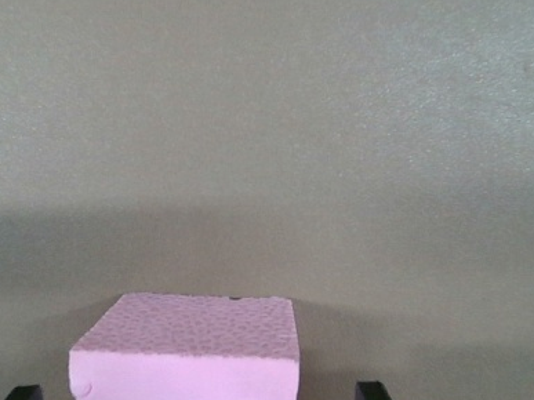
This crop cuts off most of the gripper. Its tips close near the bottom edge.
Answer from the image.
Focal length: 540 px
> Could you tell me the side and height adjustment to line the gripper up with the pale pink block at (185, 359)? (in cm) Roughly is fine.
Left: 0 cm and up: 3 cm
